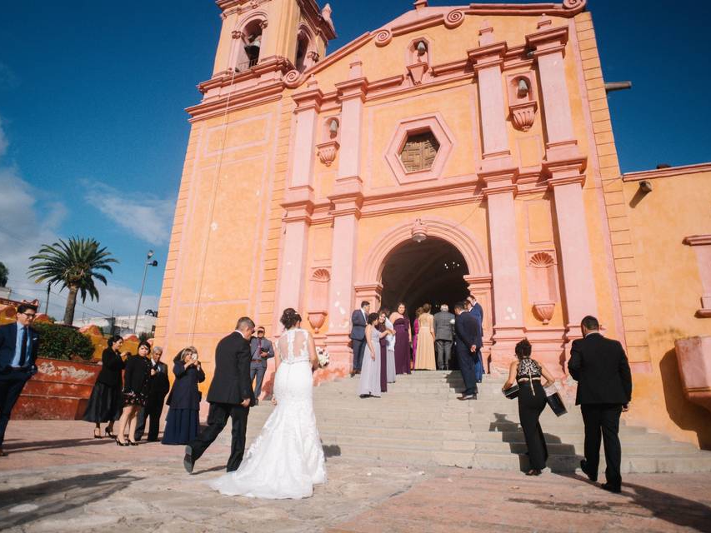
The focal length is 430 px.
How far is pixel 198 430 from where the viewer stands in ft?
23.3

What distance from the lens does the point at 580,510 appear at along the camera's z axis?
315 centimetres

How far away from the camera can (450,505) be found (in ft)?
10.6

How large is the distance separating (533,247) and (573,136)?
2.90m

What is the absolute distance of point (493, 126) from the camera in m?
10.9

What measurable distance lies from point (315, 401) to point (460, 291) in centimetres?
1051

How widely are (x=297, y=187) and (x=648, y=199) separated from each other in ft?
28.8

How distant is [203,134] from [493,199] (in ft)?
34.6

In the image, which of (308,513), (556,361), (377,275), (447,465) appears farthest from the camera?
(377,275)

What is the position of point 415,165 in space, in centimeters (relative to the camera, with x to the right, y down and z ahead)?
(173, -290, 1214)

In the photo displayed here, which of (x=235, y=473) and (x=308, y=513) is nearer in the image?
(x=308, y=513)

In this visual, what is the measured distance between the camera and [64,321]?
101 ft

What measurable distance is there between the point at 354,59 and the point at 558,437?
12448 mm

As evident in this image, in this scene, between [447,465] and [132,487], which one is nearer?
[132,487]

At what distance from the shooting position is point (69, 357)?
46.7 feet

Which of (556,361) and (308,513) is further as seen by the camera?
(556,361)

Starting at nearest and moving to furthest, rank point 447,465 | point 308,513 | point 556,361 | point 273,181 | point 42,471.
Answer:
point 308,513, point 42,471, point 447,465, point 556,361, point 273,181

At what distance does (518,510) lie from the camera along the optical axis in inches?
122

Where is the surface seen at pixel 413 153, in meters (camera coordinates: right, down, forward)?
(1.68, -3.28, 12.32)

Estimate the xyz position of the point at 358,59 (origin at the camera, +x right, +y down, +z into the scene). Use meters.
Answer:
(0.12, -6.71, 13.79)

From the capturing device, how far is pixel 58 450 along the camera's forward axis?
545cm

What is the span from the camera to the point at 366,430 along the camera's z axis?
6732mm

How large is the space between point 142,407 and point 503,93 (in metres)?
11.1
